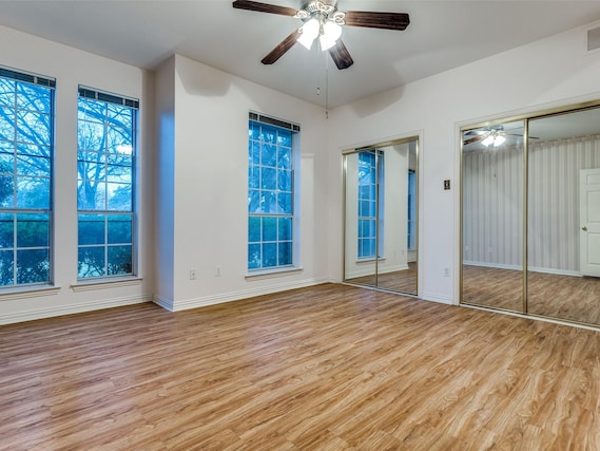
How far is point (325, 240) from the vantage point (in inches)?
224

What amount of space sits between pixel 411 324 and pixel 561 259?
193 centimetres

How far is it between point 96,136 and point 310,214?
3.21 metres

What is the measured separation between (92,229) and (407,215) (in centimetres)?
427

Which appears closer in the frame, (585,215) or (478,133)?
(585,215)

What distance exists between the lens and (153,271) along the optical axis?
4.27m

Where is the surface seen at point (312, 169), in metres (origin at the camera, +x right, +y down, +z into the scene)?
(0.21, -0.95, 5.45)

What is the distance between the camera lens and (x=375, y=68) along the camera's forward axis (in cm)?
416

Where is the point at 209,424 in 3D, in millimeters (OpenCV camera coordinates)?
(-485, 1058, 1706)

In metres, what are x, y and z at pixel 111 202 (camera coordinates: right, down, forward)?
(-2.40, -0.30, 4.04)

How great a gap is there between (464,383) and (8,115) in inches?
194

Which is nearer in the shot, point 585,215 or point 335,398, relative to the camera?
point 335,398

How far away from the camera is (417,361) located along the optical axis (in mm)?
2505

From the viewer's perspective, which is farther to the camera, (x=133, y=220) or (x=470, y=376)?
(x=133, y=220)

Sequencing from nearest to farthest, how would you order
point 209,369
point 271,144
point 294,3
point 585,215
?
point 209,369 → point 294,3 → point 585,215 → point 271,144

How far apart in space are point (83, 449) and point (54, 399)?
0.62 m

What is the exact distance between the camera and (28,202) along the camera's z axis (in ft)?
11.4

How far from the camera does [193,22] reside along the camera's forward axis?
323 cm

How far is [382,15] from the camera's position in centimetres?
264

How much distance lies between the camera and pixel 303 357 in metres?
2.56

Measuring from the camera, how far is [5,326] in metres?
3.18

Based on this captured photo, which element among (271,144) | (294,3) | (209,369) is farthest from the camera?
(271,144)

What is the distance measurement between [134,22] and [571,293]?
17.8ft
